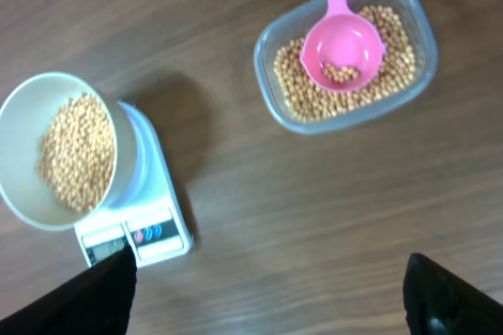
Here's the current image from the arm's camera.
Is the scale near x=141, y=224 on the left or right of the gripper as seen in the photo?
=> Left, that's it.
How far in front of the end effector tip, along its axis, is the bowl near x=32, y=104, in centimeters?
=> Approx. 30.6 centimeters.
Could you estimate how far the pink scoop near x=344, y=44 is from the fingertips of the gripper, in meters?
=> Around 0.299 meters, I'd say.
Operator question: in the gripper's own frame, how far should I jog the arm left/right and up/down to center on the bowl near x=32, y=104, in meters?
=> The sideways and vertical offset from the gripper's axis to the bowl near x=32, y=104 is 0.277 meters to the left and 0.055 meters down.
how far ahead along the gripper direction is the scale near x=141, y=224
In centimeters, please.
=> Roughly 27.7 centimeters ahead of the tips.
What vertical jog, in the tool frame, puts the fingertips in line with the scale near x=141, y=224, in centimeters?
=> The gripper's vertical error to the scale near x=141, y=224, expressed in its own frame, is 20.2 centimeters down.
